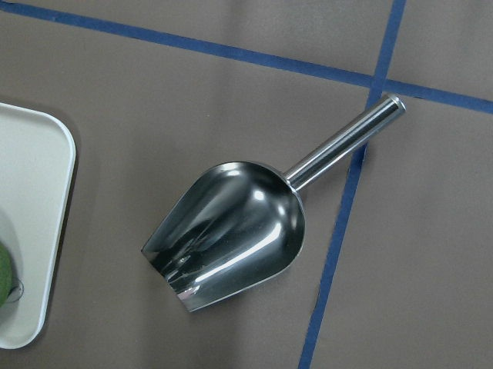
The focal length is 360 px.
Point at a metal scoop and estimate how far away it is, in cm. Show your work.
Position in the image: (233, 232)
Opposite edges: (168, 282), (397, 98)
Apparent size = √((397 - 168)² + (282 - 98)²) = 294 px
Physical size ≈ 22.9 cm
Depth = focal length × physical size / apparent size = 360 × 22.9 / 294 = 28.0 cm
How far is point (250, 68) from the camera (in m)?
0.30
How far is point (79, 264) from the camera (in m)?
0.33
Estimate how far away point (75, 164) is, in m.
0.32
